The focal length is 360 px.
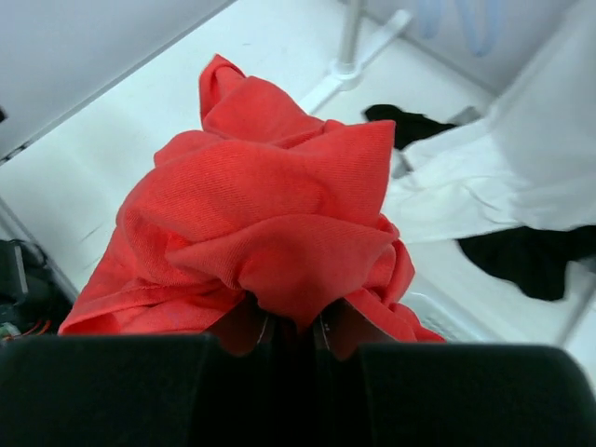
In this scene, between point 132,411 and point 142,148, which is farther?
point 142,148

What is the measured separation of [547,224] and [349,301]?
1.535ft

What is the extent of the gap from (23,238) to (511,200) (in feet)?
2.36

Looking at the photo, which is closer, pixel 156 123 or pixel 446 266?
pixel 446 266

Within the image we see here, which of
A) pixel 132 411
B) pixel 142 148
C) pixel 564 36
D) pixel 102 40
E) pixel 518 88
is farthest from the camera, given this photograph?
pixel 102 40

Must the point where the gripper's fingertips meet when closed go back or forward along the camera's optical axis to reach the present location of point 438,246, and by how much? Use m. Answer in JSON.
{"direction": "forward", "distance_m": 0.386}

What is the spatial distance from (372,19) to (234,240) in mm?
774

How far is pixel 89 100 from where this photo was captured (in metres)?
0.66

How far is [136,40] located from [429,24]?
555 mm

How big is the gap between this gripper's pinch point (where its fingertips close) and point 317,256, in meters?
0.06

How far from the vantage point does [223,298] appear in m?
0.12

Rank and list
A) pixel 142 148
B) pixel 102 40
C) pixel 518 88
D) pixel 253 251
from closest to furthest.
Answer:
pixel 253 251 < pixel 518 88 < pixel 142 148 < pixel 102 40

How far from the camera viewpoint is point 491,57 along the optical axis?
623mm

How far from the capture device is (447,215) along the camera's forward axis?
0.54 meters

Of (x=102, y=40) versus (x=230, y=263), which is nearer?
(x=230, y=263)

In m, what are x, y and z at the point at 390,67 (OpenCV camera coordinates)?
(0.169, -0.297, 0.668)

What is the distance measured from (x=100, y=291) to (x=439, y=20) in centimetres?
72.3

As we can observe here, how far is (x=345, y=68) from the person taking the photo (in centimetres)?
62.0

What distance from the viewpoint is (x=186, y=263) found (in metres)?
0.10

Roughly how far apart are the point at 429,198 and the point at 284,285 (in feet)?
1.62

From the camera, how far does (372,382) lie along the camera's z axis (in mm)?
32

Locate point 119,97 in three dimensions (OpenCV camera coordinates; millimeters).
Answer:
(-320, -233, 643)

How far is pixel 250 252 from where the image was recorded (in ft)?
0.31

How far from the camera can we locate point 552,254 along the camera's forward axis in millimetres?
500

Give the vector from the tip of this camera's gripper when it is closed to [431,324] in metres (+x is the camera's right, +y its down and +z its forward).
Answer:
(0.182, 0.113, 0.343)

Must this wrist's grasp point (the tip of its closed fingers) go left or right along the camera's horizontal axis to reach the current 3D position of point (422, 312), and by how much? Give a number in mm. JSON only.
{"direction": "right", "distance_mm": 170}

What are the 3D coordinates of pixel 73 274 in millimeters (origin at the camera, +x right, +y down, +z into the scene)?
(-325, 66, 518)
